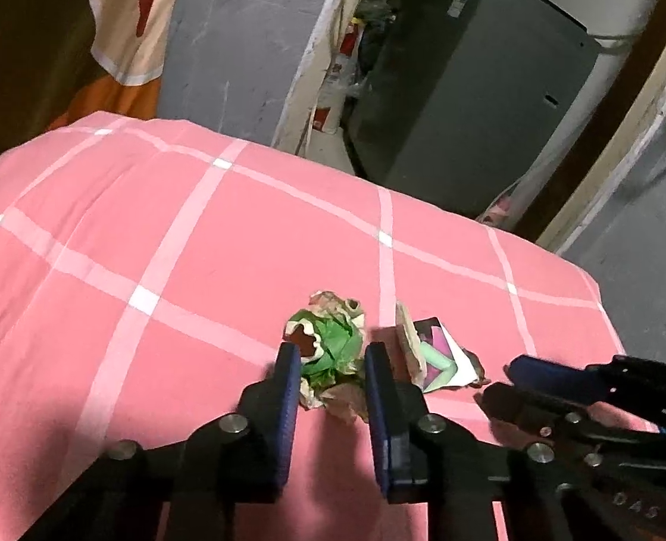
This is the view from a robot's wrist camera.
Q: Which is more close to camera, the spot at (x=556, y=314) or the spot at (x=390, y=331)?
A: the spot at (x=556, y=314) B: the spot at (x=390, y=331)
A: B: the spot at (x=390, y=331)
Q: What distance separates the spot at (x=308, y=277) from the camera?
A: 3.2 inches B: 9.8 inches C: 4.6 inches D: 6.7 inches
A: D: 6.7 inches
Q: Which lies at the greater depth: the spot at (x=461, y=380) or the spot at (x=335, y=106)?
A: the spot at (x=461, y=380) B: the spot at (x=335, y=106)
A: B: the spot at (x=335, y=106)
Q: Work out whether the spot at (x=347, y=143) or the spot at (x=520, y=327) is the more distant one.
A: the spot at (x=347, y=143) B: the spot at (x=520, y=327)
A: A: the spot at (x=347, y=143)
Q: How far would I have to move to get from the spot at (x=347, y=143) to the spot at (x=520, y=327) in a straight line?
A: 19.9 inches B: 32.3 inches C: 52.4 inches D: 12.3 inches
A: C: 52.4 inches
Q: Checking: how far is the spot at (x=335, y=106) from the spot at (x=461, y=380)?
A: 57.2 inches B: 87.6 inches
A: A: 57.2 inches
